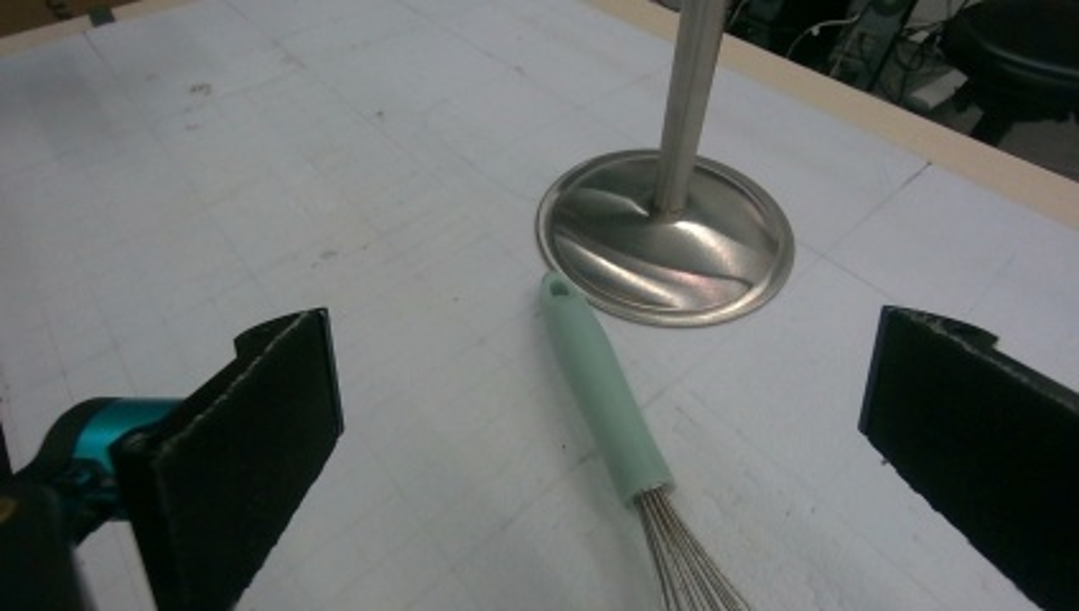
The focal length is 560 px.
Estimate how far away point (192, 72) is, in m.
0.454
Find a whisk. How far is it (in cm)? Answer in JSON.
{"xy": [696, 584], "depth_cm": 20.1}
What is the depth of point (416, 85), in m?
0.434
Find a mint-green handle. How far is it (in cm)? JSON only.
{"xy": [640, 469], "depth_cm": 20.2}
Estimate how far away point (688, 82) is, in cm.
25.5
